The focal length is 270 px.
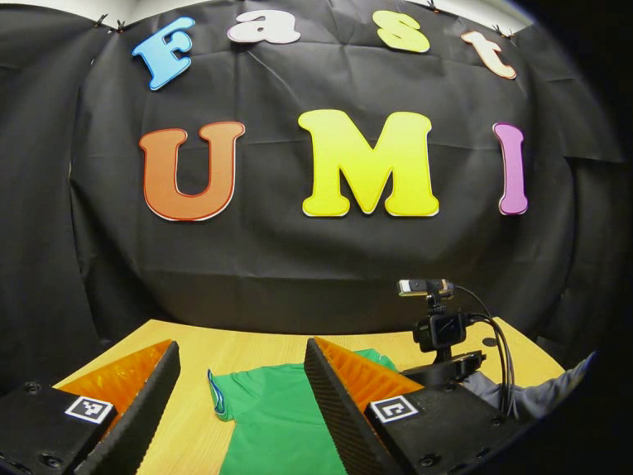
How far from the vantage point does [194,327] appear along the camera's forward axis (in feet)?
1.963

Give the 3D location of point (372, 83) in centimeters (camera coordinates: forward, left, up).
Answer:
(61.0, -18.8, 46.9)

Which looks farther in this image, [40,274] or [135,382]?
[40,274]

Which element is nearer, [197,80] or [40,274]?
[40,274]

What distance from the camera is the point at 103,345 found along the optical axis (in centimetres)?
56.7

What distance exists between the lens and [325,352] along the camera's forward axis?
0.132m

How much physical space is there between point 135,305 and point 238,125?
25.69 inches

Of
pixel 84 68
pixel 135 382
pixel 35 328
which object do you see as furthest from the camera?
pixel 84 68

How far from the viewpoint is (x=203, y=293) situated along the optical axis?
61.3 centimetres

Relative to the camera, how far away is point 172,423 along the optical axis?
26.0 centimetres

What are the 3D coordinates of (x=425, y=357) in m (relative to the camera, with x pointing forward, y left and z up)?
(0.505, -0.264, -0.293)

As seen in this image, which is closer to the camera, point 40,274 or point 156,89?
point 40,274

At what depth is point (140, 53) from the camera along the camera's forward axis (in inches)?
21.94

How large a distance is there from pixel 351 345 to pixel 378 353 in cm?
8.0

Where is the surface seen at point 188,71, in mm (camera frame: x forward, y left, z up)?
(582, 344, 580)

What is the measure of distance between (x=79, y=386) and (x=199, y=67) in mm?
874

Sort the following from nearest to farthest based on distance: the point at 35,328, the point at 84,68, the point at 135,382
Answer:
the point at 135,382
the point at 35,328
the point at 84,68

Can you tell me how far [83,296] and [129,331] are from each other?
19.2 centimetres

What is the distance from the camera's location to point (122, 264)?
583mm

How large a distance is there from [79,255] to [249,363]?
0.598m

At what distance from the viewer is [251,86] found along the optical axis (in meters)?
0.595

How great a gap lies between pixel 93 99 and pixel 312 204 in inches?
31.81

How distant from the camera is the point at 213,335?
0.576m
